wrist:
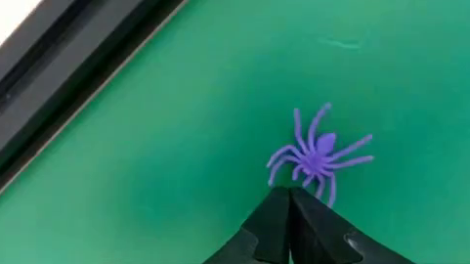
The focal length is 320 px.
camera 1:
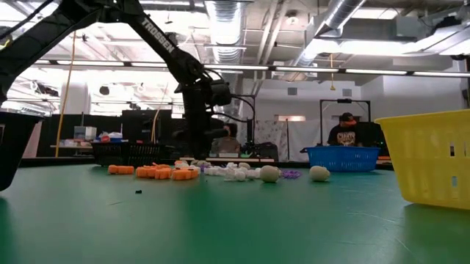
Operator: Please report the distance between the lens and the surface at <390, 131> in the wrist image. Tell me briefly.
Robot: Its depth is about 10.6 cm.
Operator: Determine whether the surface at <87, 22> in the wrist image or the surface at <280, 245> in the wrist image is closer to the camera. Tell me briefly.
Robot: That's the surface at <280, 245> in the wrist image.
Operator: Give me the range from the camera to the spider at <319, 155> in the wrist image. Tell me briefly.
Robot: Around 10.8 cm.
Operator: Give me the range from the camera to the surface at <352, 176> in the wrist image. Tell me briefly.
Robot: Estimated at 10.8 cm.
